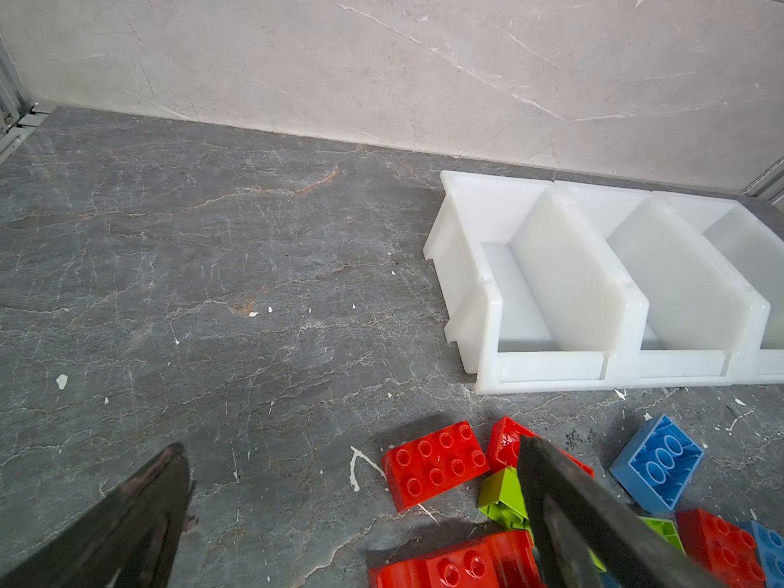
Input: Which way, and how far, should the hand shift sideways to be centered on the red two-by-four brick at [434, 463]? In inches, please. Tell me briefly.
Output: Something like 2.0 inches to the right.
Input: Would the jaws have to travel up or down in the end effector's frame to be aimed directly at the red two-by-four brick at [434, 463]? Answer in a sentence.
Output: In the gripper frame, pointing straight at the red two-by-four brick at [434, 463] requires the gripper to move down.
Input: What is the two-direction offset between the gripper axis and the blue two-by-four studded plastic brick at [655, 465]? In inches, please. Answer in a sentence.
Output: The sideways and vertical offset from the gripper's axis to the blue two-by-four studded plastic brick at [655, 465] is 8.4 inches to the right and 5.3 inches down.
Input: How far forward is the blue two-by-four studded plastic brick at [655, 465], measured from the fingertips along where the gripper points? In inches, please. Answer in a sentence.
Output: The blue two-by-four studded plastic brick at [655, 465] is 3.8 inches ahead.
